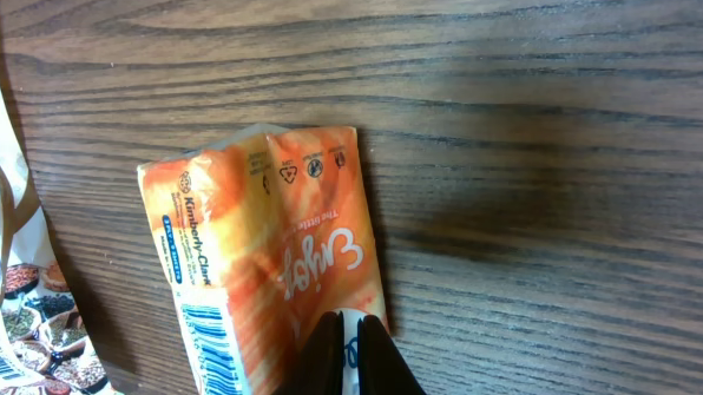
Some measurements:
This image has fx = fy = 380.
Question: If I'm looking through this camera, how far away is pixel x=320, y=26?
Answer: 4.4 inches or so.

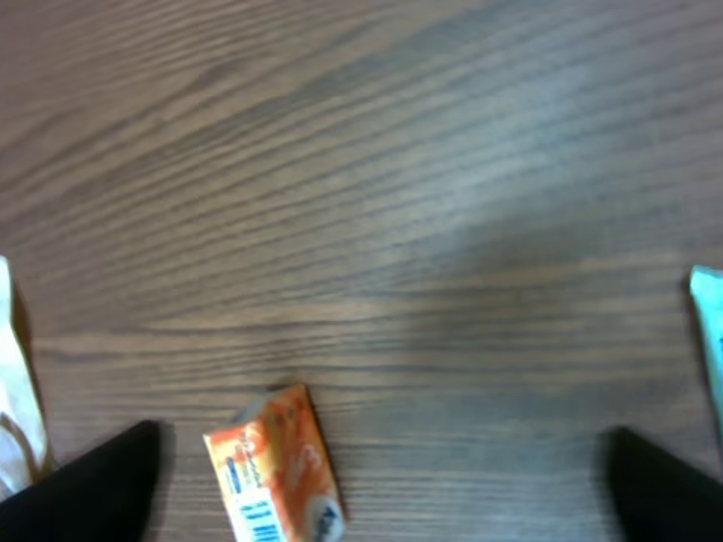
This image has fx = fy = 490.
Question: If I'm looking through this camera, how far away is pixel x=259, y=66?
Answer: 9.1 inches or so.

